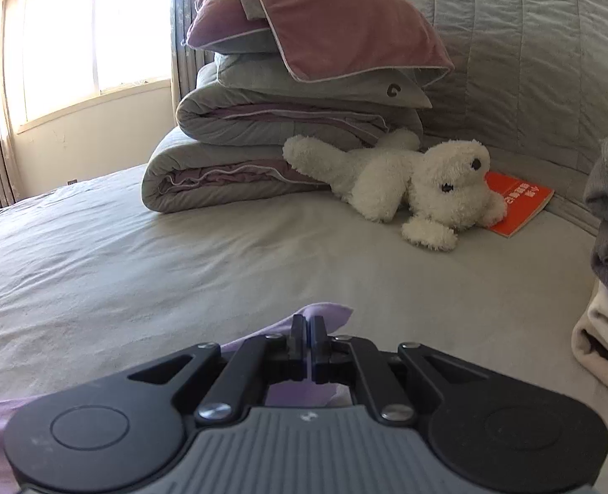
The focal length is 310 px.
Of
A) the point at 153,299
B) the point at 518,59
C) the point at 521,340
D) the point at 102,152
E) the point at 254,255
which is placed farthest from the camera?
the point at 102,152

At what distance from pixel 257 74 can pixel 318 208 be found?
23.6 cm

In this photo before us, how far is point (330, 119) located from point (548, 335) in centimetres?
50.3

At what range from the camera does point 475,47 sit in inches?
19.83

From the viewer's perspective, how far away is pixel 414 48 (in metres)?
0.408

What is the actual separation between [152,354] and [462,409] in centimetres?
24.8

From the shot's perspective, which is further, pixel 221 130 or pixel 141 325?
pixel 221 130

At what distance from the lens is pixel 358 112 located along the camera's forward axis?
22.24 inches

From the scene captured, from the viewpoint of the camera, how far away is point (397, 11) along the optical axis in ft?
1.225

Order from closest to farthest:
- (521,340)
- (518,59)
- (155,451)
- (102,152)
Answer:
(155,451) < (521,340) < (518,59) < (102,152)

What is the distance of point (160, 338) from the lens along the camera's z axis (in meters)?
0.249

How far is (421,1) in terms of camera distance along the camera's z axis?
61.6 cm

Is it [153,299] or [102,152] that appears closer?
[153,299]

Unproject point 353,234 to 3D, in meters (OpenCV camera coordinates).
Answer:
(0.063, -0.016, 0.390)

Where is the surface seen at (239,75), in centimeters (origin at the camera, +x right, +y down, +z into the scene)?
(-10.1, -26.6, 42.4)

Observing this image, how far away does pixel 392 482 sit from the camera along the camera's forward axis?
0.037 m

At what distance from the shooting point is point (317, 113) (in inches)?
21.04

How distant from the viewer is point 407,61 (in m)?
0.416

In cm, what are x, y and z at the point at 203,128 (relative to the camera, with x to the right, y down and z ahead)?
(-17.6, -20.8, 50.0)

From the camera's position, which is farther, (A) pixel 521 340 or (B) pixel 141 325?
(B) pixel 141 325

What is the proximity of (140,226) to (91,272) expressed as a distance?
0.503ft

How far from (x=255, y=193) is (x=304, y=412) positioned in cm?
55.1

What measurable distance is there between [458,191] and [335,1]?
1.058 ft
